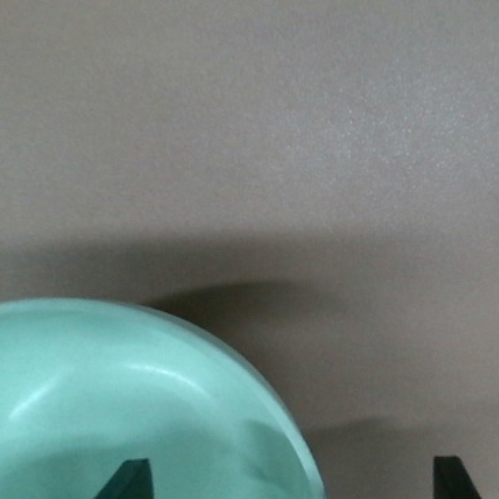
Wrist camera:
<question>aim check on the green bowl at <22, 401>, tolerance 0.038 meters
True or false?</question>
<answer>false</answer>
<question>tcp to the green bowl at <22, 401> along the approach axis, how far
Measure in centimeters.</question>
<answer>0.8 centimeters</answer>
